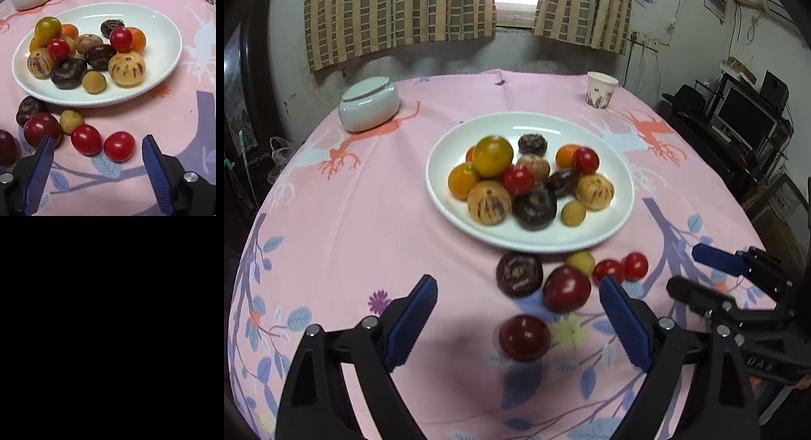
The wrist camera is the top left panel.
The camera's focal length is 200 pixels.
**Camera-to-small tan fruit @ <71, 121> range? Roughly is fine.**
204 mm.

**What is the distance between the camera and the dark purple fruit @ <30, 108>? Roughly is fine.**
225 mm.

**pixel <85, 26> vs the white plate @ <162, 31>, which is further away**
Pixel <85, 26>.

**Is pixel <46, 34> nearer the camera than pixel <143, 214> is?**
No.

